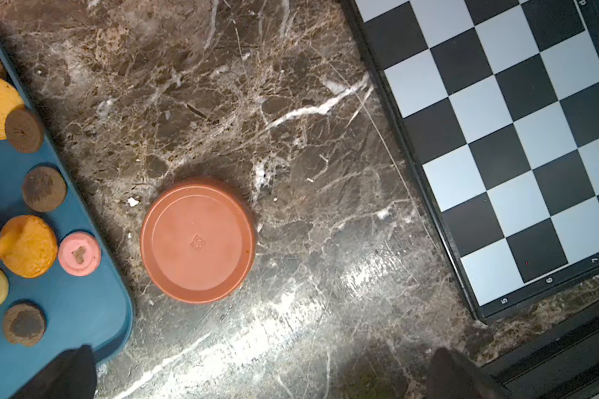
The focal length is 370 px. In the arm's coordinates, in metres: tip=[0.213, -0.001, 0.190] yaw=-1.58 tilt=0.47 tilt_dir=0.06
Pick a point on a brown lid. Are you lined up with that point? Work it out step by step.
Brown lid: at (198, 242)
Where the gripper would land: (270, 233)
Offset right in the image ≈ -0.050 m
Offset up in the image ≈ -0.003 m
Image right, in the arm's axes = (cos(yaw), sin(yaw)) = (cos(-1.58), sin(-1.58)) = (-0.009, -1.000)
Image up, in the arm's axes = (-sin(yaw), cos(yaw)) = (1.000, -0.009)
Move = offset right × image right + offset up × image up = -0.050 × (-0.009, -1.000) + (-0.003) × (1.000, -0.009) = (-0.003, 0.050) m
Target = tip + move = (0.213, -0.001) + (-0.003, 0.050) = (0.210, 0.049) m
Length of the move = √((-0.003)² + 0.050²) = 0.050 m
Lined up (within 0.02 m)? 0.050 ≥ 0.02, so no
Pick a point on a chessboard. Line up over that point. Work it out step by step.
Chessboard: at (496, 75)
Where the gripper would land: (270, 233)
Offset right in the image ≈ 0.146 m
Offset up in the image ≈ 0.101 m
Image right, in the arm's axes = (cos(yaw), sin(yaw)) = (cos(-1.58), sin(-1.58)) = (-0.009, -1.000)
Image up, in the arm's axes = (-sin(yaw), cos(yaw)) = (1.000, -0.009)
Move = offset right × image right + offset up × image up = 0.146 × (-0.009, -1.000) + 0.101 × (1.000, -0.009) = (0.100, -0.147) m
Target = tip + move = (0.213, -0.001) + (0.100, -0.147) = (0.313, -0.148) m
Length of the move = √(0.100² + (-0.147)²) = 0.178 m
Lined up before the move (within 0.02 m)? 0.178 ≥ 0.02, so no
